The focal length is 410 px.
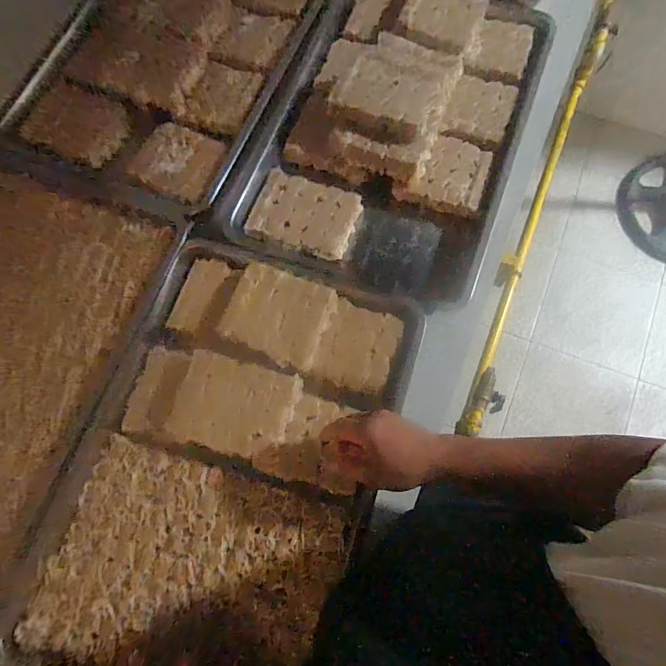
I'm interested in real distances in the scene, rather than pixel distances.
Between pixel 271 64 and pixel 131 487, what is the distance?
0.72 metres

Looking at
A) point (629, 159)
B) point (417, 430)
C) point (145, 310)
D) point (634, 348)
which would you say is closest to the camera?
point (417, 430)

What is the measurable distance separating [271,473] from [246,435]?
0.06 m

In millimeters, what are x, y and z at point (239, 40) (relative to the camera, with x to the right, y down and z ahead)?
(-149, -489, 785)

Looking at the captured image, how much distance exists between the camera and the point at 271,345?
0.58m

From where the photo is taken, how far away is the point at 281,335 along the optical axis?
58.2 cm

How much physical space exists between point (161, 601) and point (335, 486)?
25.9 centimetres

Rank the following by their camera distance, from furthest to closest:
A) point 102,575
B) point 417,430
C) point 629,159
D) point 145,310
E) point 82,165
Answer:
point 629,159
point 82,165
point 145,310
point 102,575
point 417,430

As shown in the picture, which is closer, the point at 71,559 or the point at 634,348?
the point at 71,559

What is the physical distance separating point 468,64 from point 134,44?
551mm

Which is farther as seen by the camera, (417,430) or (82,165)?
(82,165)

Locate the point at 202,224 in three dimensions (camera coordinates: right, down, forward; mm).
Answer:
(-192, -159, 677)

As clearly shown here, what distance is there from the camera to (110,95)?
77.8 cm

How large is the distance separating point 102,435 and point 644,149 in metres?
1.97

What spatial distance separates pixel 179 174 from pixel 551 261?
4.293ft

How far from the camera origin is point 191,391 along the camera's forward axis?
1.858 ft

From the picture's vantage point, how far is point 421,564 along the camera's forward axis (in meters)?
0.45

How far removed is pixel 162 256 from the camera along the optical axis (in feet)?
2.21

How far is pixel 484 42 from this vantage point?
725 millimetres

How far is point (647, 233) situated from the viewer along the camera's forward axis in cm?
155.8

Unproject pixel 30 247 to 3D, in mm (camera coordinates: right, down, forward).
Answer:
(-450, -122, 702)

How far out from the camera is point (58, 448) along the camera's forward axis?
606 mm

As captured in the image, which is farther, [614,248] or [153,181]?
[614,248]
